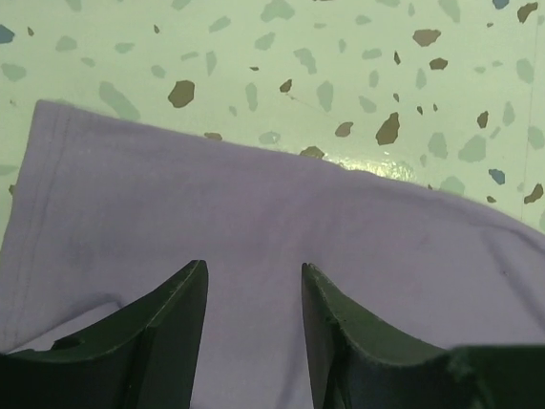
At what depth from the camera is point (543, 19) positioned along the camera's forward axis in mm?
271

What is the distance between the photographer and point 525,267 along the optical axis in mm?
276

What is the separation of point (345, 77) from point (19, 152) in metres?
0.209

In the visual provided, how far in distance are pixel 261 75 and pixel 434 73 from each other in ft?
0.404

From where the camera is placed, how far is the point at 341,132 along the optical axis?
25.1cm

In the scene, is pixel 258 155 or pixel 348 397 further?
pixel 258 155

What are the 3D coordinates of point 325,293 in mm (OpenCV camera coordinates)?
(15, 26, 106)

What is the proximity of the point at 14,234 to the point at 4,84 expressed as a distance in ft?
0.292

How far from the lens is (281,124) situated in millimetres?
245

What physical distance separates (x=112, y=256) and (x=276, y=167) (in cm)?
11.8

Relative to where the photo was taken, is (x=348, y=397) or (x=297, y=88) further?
(x=297, y=88)

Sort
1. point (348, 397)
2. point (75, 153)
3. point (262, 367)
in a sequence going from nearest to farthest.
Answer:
point (348, 397), point (75, 153), point (262, 367)

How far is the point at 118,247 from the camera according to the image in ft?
0.763

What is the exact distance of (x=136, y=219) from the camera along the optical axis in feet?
0.766

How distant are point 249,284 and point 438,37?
0.215 meters

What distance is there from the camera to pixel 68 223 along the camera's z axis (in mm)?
227

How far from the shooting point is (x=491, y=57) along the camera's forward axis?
266 mm

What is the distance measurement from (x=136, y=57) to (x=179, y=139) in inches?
2.19

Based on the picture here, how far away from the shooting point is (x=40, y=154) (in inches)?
8.78

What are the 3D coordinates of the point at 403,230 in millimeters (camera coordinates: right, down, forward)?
(92, 19, 261)

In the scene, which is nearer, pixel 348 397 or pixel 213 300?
pixel 348 397

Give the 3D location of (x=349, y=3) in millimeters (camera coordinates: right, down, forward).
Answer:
(52, -135, 248)

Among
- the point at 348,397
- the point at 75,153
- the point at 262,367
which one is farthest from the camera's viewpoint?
the point at 262,367
